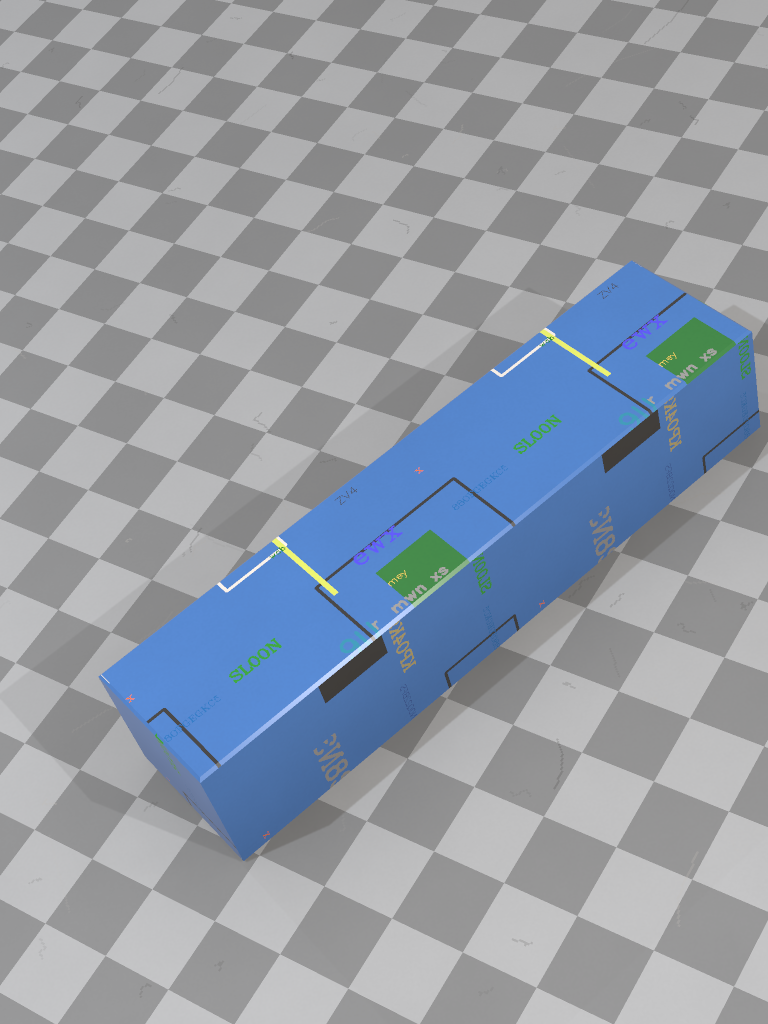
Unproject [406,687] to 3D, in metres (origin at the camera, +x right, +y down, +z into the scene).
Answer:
(0.006, 0.044, 0.462)

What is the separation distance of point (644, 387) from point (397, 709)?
0.344ft

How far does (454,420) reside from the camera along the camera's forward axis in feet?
1.58

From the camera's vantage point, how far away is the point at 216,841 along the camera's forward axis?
0.46 m

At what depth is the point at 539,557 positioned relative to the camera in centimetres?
47.0

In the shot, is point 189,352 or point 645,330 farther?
point 189,352

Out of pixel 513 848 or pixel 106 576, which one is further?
pixel 106 576

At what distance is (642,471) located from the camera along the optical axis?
48.1cm

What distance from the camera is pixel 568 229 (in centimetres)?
57.7

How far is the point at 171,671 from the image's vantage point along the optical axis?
17.67 inches

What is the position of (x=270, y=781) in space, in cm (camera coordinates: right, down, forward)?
(-2.8, 6.5, 44.5)

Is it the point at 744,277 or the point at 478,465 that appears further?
the point at 744,277

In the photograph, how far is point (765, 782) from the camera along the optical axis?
43.9 cm

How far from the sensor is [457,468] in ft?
1.54

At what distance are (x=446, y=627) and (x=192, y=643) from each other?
0.208 feet

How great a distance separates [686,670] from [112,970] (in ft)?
0.53

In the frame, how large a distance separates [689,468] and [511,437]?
5.5 centimetres
